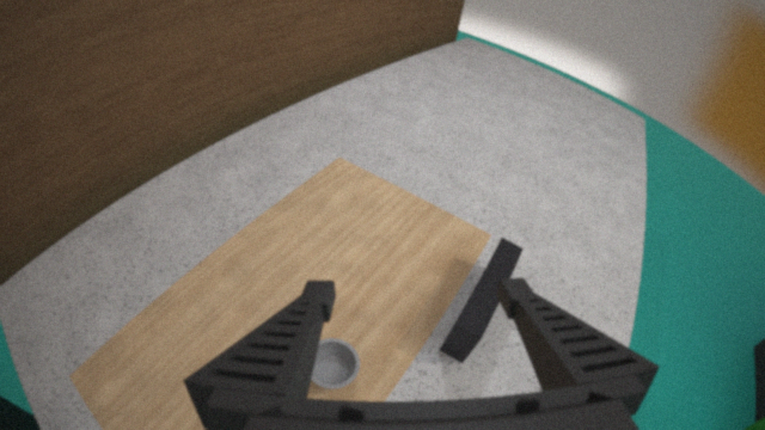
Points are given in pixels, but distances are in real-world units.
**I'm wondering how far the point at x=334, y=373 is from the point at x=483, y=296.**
7 inches

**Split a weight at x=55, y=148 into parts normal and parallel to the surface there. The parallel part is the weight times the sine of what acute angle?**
90 degrees

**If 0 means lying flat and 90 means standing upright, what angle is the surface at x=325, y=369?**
0 degrees

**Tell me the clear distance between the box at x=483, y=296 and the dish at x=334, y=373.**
4 inches

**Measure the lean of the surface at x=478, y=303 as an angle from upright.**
90 degrees

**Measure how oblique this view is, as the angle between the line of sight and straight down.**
46 degrees

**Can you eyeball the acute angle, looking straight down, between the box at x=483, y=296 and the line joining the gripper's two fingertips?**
58 degrees

